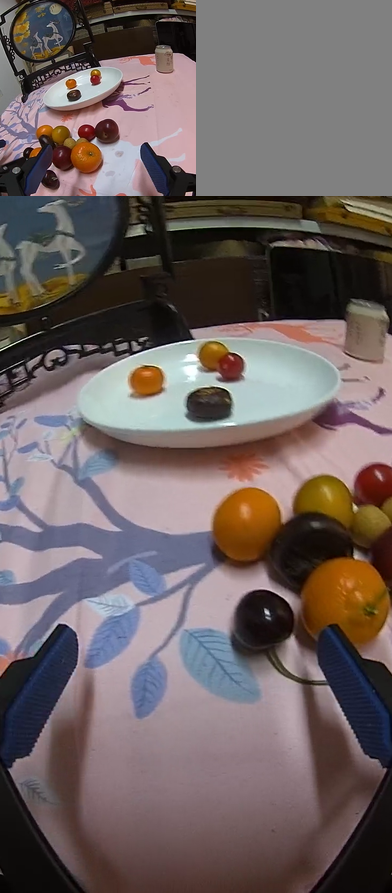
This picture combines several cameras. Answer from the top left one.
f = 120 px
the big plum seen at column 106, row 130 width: 4.0 cm
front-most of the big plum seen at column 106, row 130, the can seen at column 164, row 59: The big plum
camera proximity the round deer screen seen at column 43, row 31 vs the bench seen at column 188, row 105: The bench
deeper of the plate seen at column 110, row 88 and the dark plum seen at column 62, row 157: The plate
